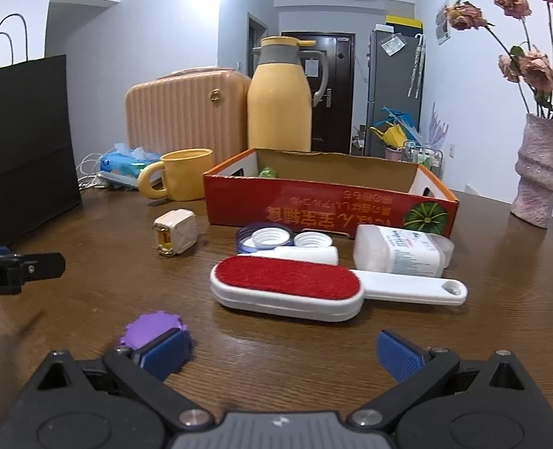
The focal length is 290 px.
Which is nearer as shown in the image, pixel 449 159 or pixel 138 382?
pixel 138 382

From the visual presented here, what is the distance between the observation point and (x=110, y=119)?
3.05 meters

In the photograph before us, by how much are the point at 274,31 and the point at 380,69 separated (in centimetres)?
228.1

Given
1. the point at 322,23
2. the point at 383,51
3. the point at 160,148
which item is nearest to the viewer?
the point at 160,148

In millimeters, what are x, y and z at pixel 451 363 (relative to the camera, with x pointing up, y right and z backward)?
(-41, 54, -71)

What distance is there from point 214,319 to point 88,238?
10.91 inches

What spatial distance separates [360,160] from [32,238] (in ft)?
2.02

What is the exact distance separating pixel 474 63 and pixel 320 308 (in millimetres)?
1781

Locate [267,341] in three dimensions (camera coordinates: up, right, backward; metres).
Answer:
(-0.088, -0.007, -0.210)

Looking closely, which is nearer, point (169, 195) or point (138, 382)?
point (138, 382)

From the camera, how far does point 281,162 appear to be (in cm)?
57.2

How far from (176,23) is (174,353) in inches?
131.91

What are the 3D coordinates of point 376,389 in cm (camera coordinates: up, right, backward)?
(-10.9, 6.8, -16.6)

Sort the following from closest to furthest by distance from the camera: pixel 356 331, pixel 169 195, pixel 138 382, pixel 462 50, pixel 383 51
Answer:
pixel 138 382 → pixel 356 331 → pixel 169 195 → pixel 462 50 → pixel 383 51

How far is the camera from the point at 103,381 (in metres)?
0.07

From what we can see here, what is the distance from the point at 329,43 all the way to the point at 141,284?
4.87 meters

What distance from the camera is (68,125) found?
45.8 cm

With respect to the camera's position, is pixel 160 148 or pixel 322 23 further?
pixel 322 23

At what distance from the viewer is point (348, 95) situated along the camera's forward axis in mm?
4240

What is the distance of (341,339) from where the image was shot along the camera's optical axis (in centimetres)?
21.1

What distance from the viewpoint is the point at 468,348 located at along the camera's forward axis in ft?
0.62

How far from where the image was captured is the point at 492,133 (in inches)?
41.98

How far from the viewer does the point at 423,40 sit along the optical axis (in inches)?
91.13
